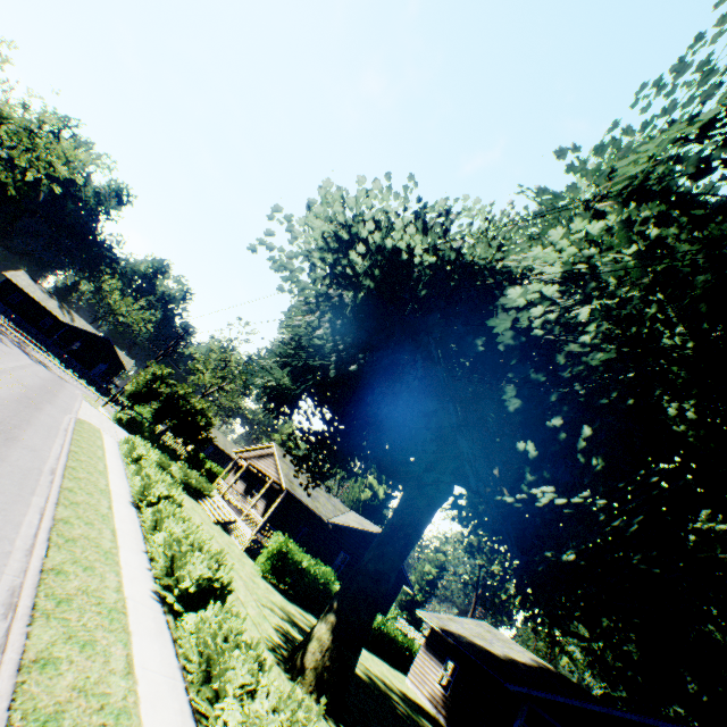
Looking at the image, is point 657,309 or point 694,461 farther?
point 694,461

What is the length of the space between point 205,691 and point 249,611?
765 cm

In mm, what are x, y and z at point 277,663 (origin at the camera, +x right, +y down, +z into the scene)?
(-2651, 9286, 11234)

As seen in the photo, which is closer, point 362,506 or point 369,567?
point 369,567

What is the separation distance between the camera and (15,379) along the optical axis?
20.6 metres

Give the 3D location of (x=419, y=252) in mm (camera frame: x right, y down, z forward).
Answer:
(1468, -2892, 9492)

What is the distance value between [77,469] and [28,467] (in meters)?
2.89

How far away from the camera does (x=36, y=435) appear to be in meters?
14.5

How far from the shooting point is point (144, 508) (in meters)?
14.6

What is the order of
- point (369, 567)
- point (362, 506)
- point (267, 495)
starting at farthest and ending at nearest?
1. point (362, 506)
2. point (267, 495)
3. point (369, 567)

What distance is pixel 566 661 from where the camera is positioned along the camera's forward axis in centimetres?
6172

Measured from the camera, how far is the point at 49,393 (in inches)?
950

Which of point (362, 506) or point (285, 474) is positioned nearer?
point (285, 474)

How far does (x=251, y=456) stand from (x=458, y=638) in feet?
65.2

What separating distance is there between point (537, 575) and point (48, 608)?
1043 centimetres

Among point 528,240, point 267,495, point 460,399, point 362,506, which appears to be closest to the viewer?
point 460,399

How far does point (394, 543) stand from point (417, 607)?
62.5 meters

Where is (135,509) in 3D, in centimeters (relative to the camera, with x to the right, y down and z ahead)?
(-916, 587, 1462)

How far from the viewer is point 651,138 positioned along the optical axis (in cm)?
607

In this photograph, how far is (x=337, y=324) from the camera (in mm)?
10391

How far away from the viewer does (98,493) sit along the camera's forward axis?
13125mm

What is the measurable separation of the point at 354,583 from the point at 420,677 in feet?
51.8

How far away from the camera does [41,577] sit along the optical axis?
6777 millimetres
